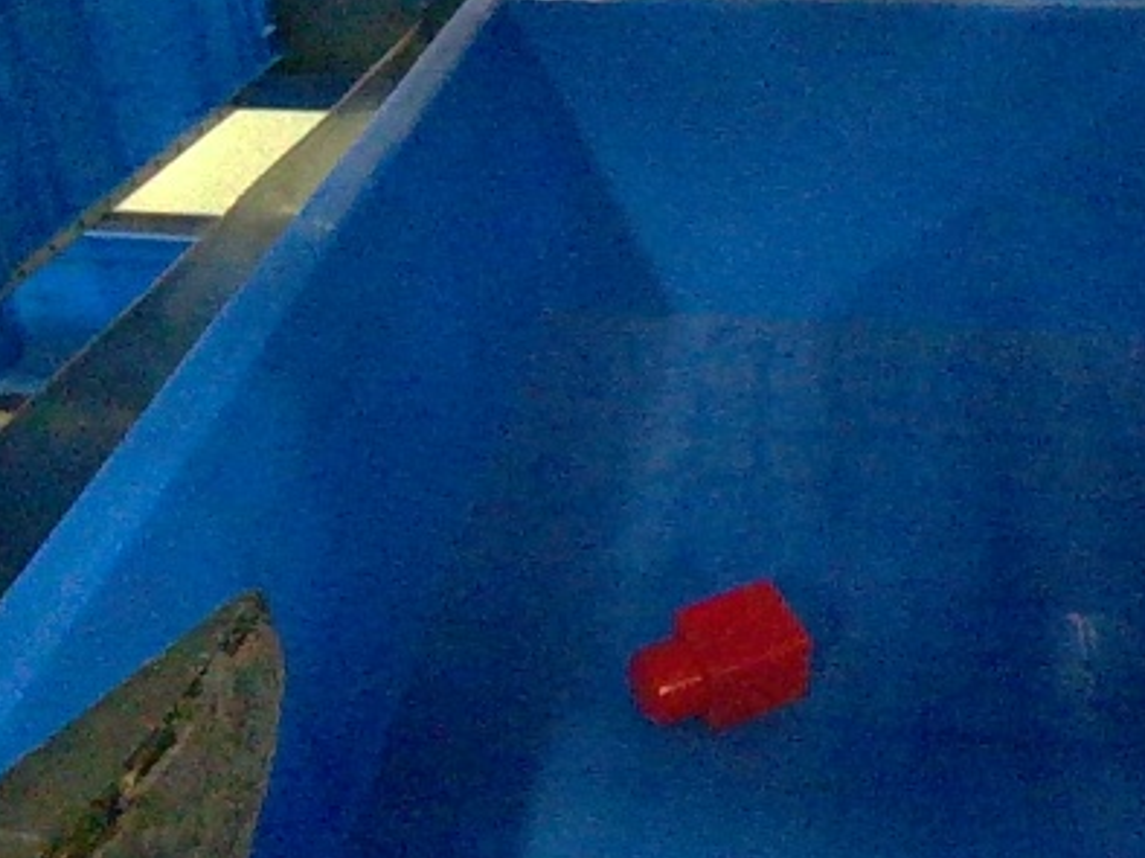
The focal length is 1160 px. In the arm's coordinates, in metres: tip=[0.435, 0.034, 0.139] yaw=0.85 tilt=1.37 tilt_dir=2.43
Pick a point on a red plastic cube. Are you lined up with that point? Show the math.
Red plastic cube: at (725, 655)
Spot straight below the gripper: below the image
Offset right in the image: about -0.003 m
Offset up in the image: about 0.170 m
Image right, in the arm's axes = (cos(yaw), sin(yaw)) = (cos(0.85), sin(0.85)) = (0.660, 0.751)
Image up, in the arm's axes = (-sin(yaw), cos(yaw)) = (-0.751, 0.660)
Move = offset right * image right + offset up * image up = -0.003 * (0.660, 0.751) + 0.170 * (-0.751, 0.660) = (-0.130, 0.110) m
Goal = tip + move = (0.435, 0.034) + (-0.130, 0.110) = (0.305, 0.144) m
Length of the move = sqrt((-0.130)^2 + 0.110^2) = 0.170 m
Lined up (within 0.02 m)? 0.170 >= 0.02, so no
